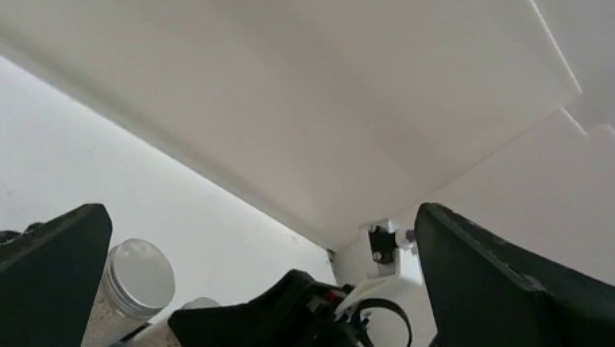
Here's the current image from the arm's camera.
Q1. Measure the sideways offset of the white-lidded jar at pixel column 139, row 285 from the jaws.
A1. 9.3cm left

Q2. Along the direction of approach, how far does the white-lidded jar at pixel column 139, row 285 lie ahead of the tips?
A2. Approximately 8.4cm

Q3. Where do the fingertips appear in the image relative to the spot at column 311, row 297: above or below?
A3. Above

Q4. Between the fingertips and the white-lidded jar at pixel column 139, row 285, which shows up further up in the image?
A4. The fingertips

